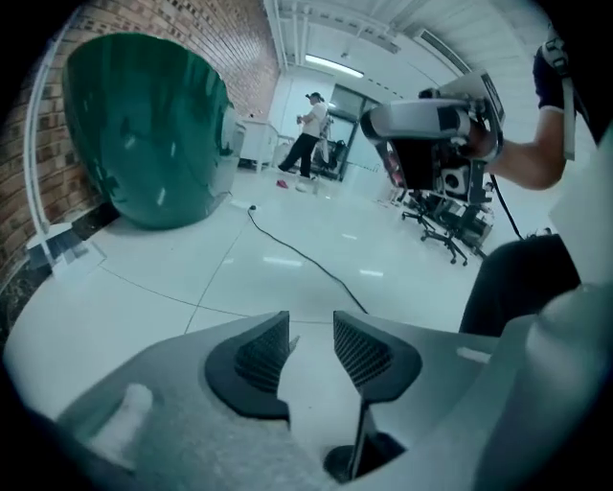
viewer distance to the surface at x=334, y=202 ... 160 centimetres
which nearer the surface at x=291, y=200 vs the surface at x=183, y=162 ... the surface at x=183, y=162
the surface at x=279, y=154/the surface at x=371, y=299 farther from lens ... the surface at x=279, y=154
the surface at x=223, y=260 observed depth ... 49 centimetres
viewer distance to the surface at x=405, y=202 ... 428 centimetres
